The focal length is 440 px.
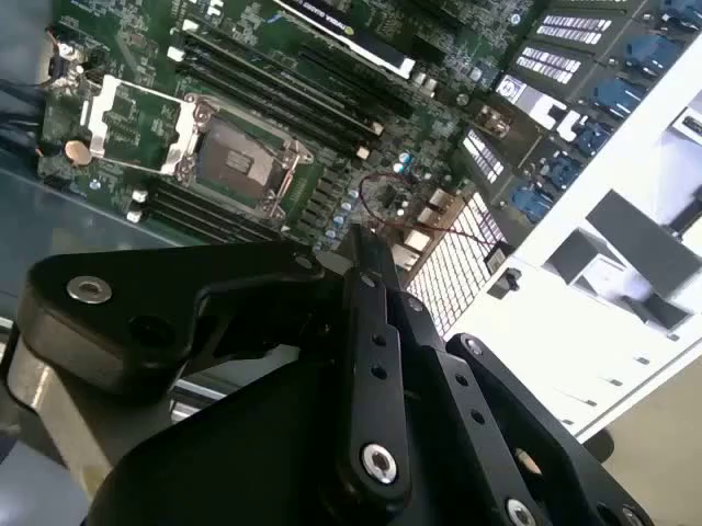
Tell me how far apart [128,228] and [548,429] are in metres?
0.36

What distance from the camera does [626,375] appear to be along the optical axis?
49.6 cm

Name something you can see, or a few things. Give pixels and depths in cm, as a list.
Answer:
- dark socket [236, 157]: 33.7 cm

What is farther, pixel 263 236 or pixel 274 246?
pixel 263 236

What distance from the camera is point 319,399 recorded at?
7.8cm

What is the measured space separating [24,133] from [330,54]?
25.7cm

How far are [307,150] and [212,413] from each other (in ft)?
0.95

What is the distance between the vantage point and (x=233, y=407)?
6.9 cm

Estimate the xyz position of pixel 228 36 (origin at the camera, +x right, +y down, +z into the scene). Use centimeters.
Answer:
(-8.3, -15.3, 29.2)

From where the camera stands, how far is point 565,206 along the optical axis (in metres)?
0.20

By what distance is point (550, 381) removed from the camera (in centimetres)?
50.2

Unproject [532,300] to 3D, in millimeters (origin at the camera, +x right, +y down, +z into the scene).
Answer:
(185, 39, 439)

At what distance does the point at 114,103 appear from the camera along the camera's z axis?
1.046 ft

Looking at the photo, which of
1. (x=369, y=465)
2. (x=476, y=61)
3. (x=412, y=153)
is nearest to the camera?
(x=369, y=465)

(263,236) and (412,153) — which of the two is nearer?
(412,153)

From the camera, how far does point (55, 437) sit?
67mm

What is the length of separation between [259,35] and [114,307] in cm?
27.8

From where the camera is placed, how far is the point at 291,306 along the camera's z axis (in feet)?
0.36
